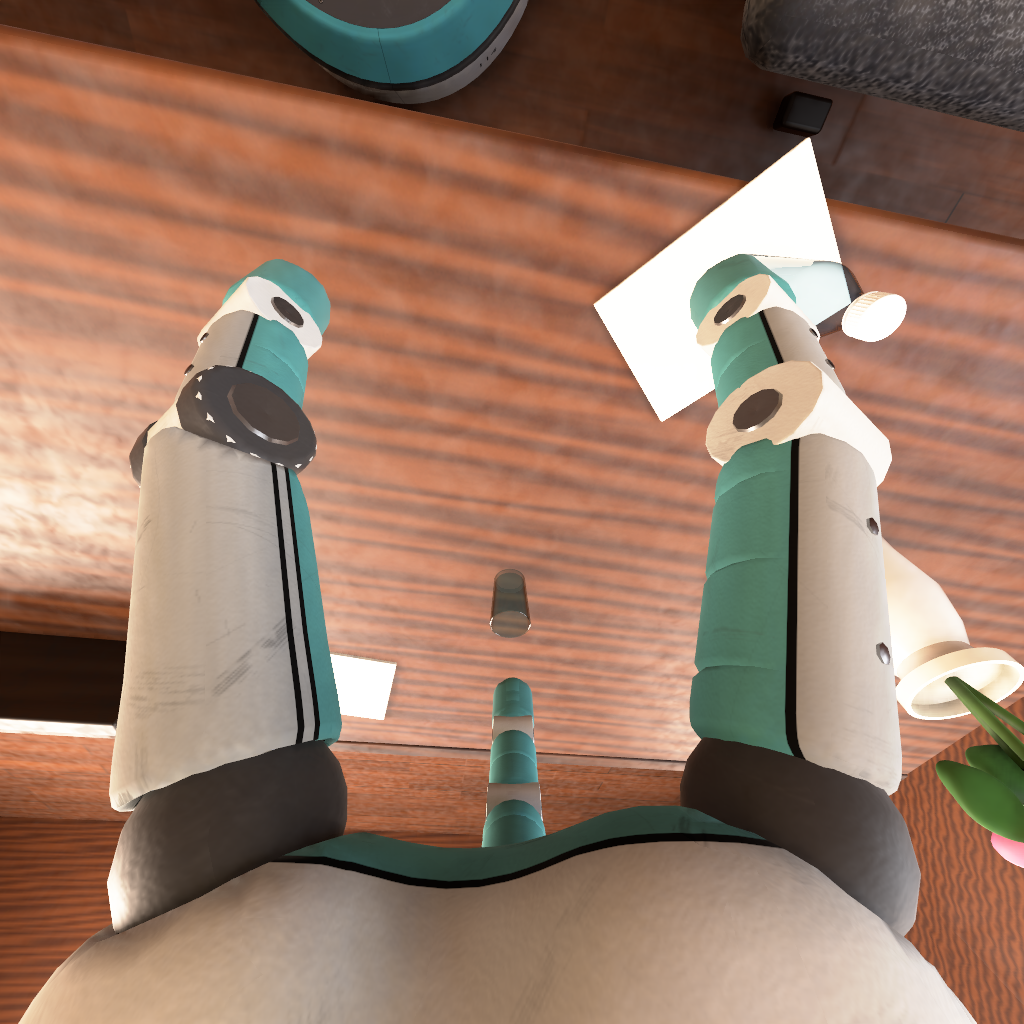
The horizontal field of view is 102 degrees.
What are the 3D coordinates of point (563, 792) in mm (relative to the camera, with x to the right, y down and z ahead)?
(380, 2072, 3022)

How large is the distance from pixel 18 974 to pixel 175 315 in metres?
4.555

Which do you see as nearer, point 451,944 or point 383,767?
point 451,944

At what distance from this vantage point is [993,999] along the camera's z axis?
1.614 metres

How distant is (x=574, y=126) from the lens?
972 millimetres

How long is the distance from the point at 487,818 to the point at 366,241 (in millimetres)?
516

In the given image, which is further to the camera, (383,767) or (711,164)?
(383,767)

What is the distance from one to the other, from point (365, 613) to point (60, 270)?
0.595 m

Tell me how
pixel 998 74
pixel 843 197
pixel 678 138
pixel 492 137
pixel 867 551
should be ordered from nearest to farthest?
1. pixel 867 551
2. pixel 492 137
3. pixel 998 74
4. pixel 678 138
5. pixel 843 197

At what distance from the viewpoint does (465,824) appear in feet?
10.924

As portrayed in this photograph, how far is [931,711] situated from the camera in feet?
1.739

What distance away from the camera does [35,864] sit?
2.921m

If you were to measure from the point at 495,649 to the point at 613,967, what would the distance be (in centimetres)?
84.3

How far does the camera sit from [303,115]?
1.252 feet

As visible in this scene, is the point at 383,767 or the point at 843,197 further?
the point at 383,767

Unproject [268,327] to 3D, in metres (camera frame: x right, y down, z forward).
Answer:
(-0.044, -0.033, 0.073)

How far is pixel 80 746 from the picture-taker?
2.541 metres

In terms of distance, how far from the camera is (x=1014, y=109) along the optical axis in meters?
0.573

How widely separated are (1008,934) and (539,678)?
2.381m

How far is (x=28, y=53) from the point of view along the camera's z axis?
35.7cm

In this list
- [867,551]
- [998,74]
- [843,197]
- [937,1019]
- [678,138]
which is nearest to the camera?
[937,1019]

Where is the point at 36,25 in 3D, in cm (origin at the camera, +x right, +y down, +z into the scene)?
(-101.0, -103.4, 86.9)

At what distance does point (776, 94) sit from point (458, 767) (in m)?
3.404
